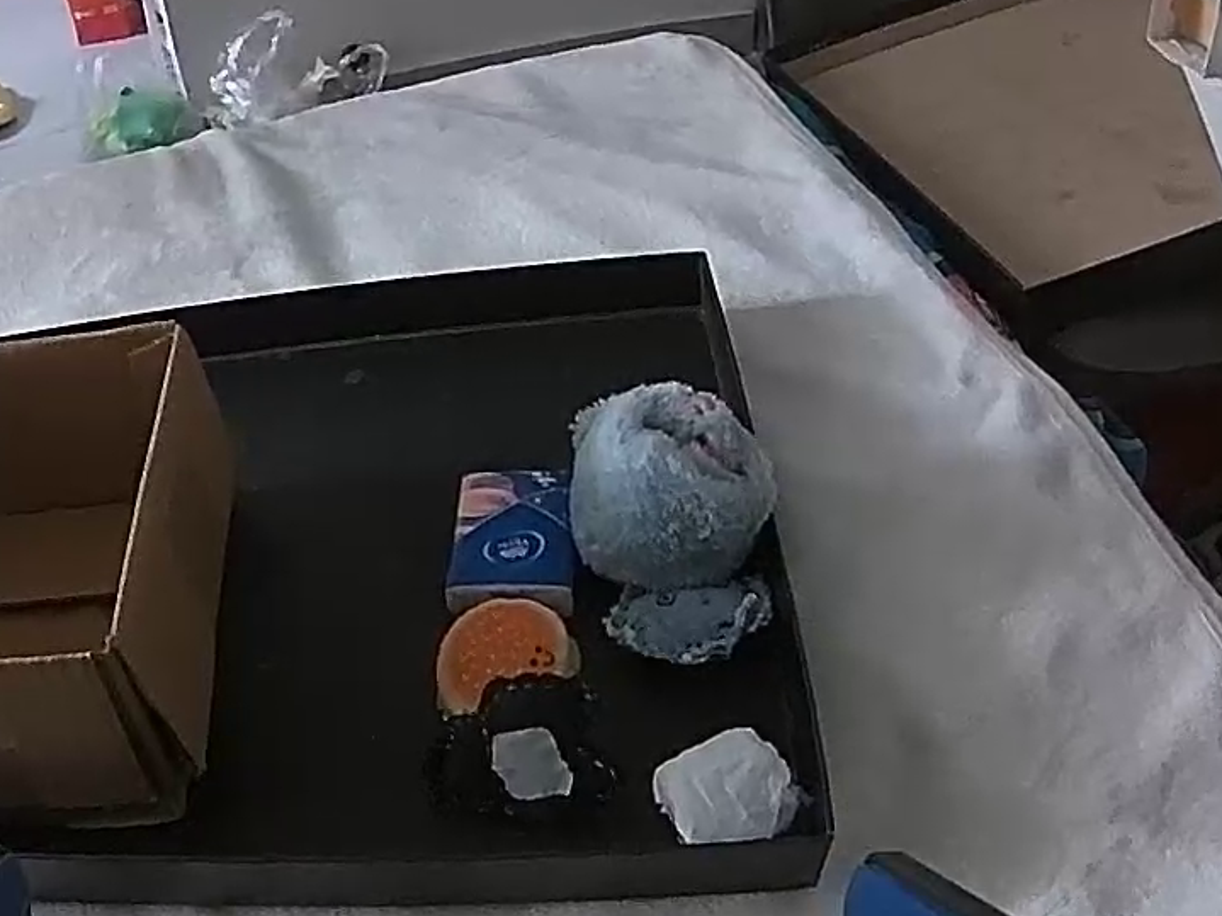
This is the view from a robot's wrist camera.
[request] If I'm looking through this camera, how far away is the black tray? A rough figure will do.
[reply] 40cm.
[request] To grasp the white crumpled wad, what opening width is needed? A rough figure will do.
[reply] 4cm.
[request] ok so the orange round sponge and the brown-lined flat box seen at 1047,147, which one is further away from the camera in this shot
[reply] The brown-lined flat box.
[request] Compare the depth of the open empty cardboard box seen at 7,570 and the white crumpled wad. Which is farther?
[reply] The open empty cardboard box.
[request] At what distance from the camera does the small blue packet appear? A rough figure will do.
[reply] 50cm.
